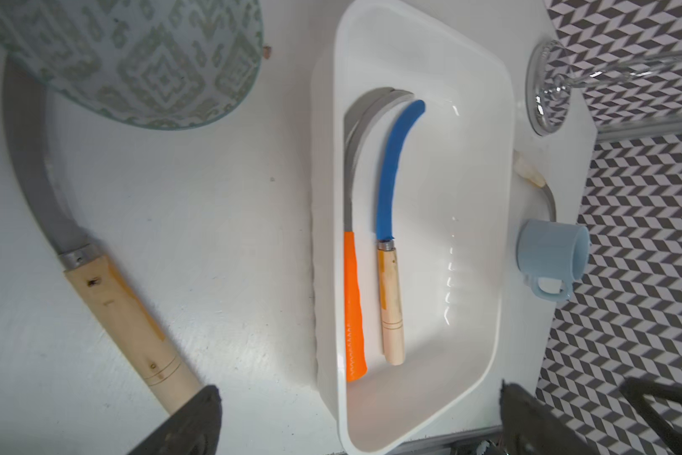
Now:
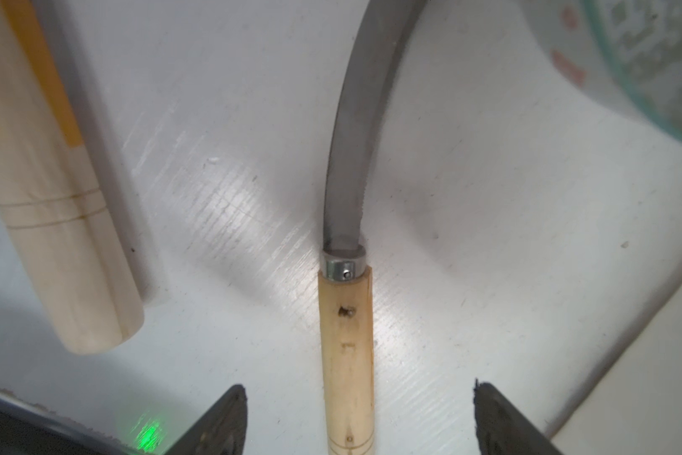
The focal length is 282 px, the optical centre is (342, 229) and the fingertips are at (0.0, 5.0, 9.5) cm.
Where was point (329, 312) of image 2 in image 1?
[81, 287]
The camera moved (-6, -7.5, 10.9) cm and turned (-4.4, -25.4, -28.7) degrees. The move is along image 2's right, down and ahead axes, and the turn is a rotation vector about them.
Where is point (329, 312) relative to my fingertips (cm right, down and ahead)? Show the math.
Match in image 1: (81, 287)
Lens distortion: small
Corrected for the turn = (81, 287) rotated by (4.4, 25.4, 28.7) degrees = (258, 180)
Shift in y = 180 - 312 = -132 px
Pixels from centre = 180 - 229 = -49 px
Depth = (focal length * move down - pixels from centre * move ahead) / shift = (282 * (-7.5) - (-49) * 10.9) / (-132) = (-2115 - (-534.1)) / (-132) = -1580.9 / (-132) = 12.0 cm
Right of the camera: about -0.5 cm
Down from the camera: about 3.3 cm
From the fingertips = (right, down, depth) - fingertips = (-0.5, 3.3, 12.0) - (0.0, 5.0, 9.5) = (-0.5, -1.7, 2.5) cm
If I closed now, would that point be between the fingertips? no
